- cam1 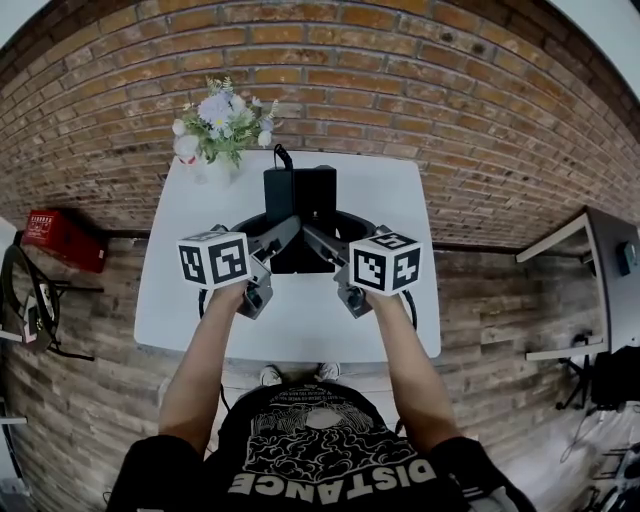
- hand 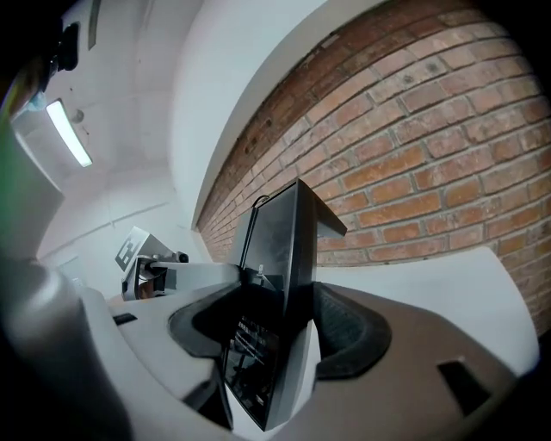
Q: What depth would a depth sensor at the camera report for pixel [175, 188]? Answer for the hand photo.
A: about 232.6 centimetres
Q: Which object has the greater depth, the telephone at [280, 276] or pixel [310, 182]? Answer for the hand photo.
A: pixel [310, 182]
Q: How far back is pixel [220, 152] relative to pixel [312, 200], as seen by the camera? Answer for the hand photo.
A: about 51.3 centimetres
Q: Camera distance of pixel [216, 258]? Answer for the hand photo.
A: about 200.7 centimetres
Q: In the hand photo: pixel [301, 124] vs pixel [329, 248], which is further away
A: pixel [329, 248]
